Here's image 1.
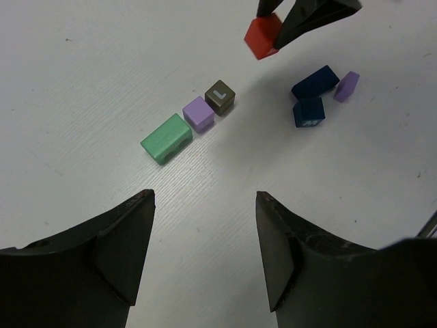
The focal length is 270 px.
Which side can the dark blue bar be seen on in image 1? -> Right.
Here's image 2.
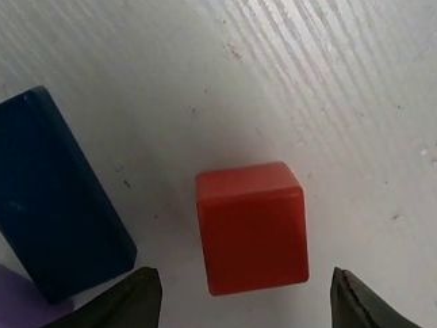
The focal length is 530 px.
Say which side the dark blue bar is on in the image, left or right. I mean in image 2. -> Left.
